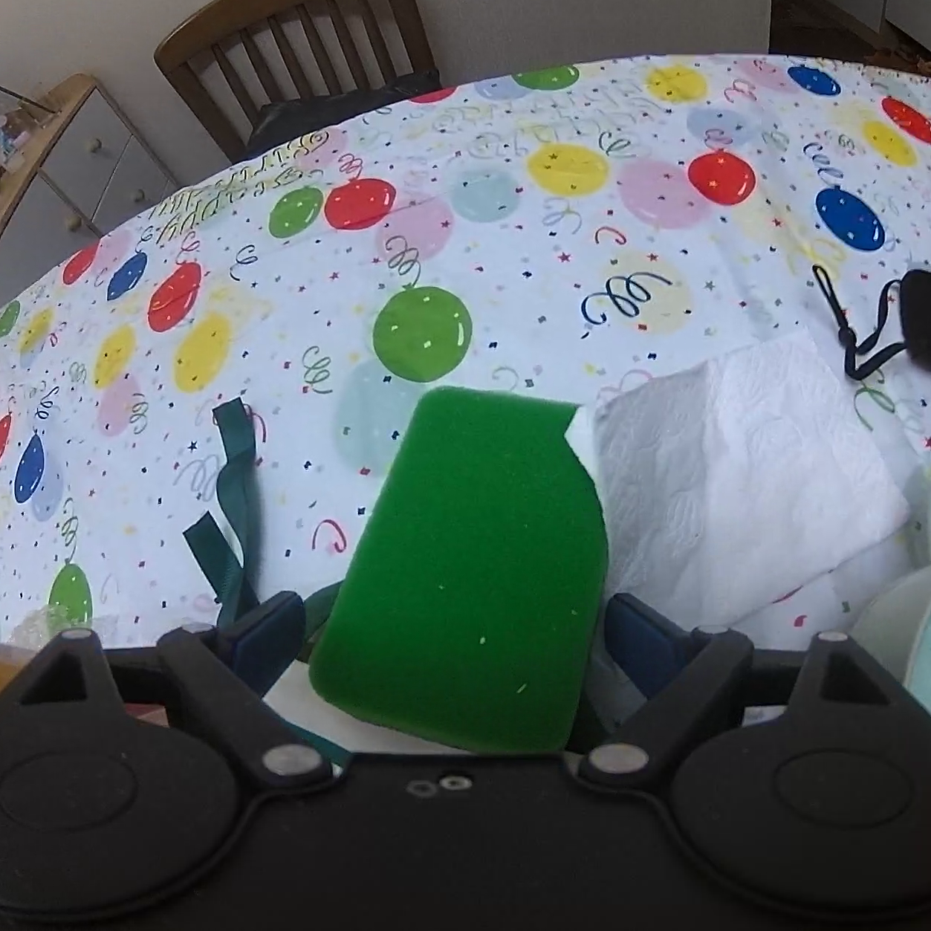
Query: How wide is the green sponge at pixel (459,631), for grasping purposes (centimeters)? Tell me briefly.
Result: The green sponge at pixel (459,631) is roughly 6.6 cm across.
